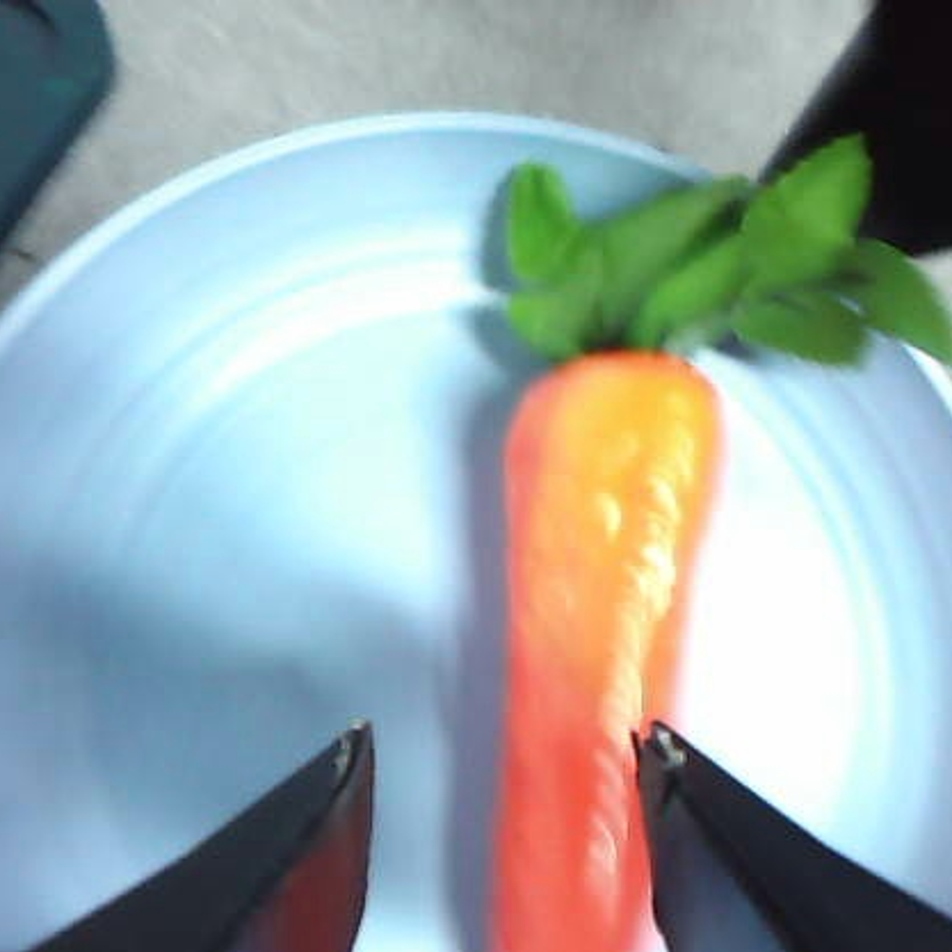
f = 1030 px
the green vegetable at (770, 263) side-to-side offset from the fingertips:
56 mm right
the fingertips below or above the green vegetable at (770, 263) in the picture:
below
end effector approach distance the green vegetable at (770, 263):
117 mm
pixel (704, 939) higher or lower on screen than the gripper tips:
lower
